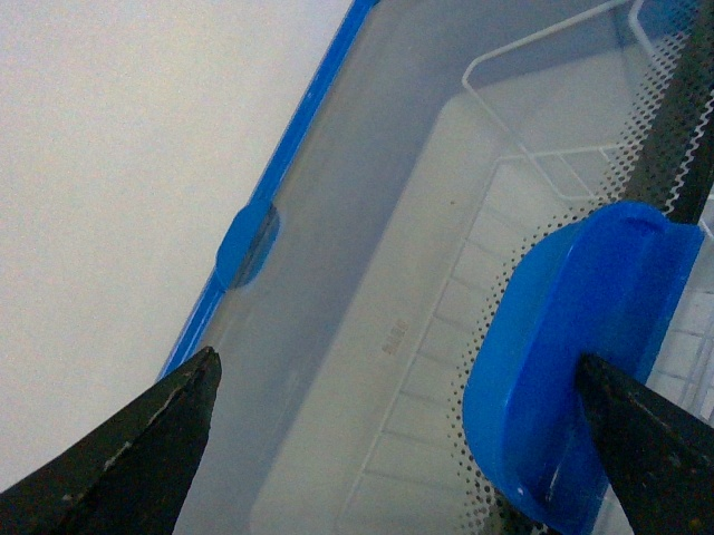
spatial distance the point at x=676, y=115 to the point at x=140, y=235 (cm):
36.0
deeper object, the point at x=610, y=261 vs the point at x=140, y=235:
point at x=140, y=235
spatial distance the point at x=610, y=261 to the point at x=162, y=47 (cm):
38.4
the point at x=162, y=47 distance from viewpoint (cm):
36.0
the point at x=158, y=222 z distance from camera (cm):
36.9
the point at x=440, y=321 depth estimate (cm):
42.8
